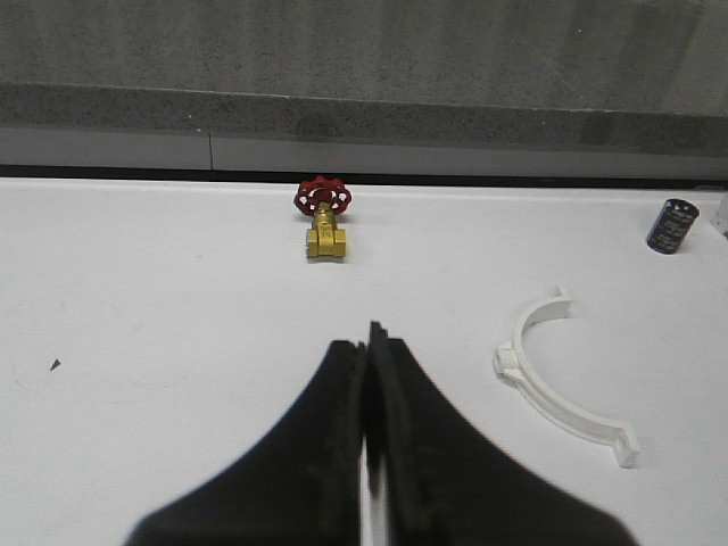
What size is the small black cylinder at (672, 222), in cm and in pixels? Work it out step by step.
Real span ≈ 5.3 cm
Endpoints: (655, 250), (686, 201)
Span in pixels = √((686 − 655)² + (250 − 201)²) = 58 px
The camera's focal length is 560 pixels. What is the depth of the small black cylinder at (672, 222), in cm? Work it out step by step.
Depth = focal length × real span / span in pixels = 560 × 5.3 / 58 = 51.2 cm
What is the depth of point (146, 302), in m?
0.43
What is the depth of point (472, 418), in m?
0.38
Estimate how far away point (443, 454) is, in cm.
7.4
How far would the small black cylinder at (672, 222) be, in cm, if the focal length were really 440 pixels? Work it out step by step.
Depth = focal length × real span / span in pixels = 440 × 5.3 / 58 = 40.2 cm
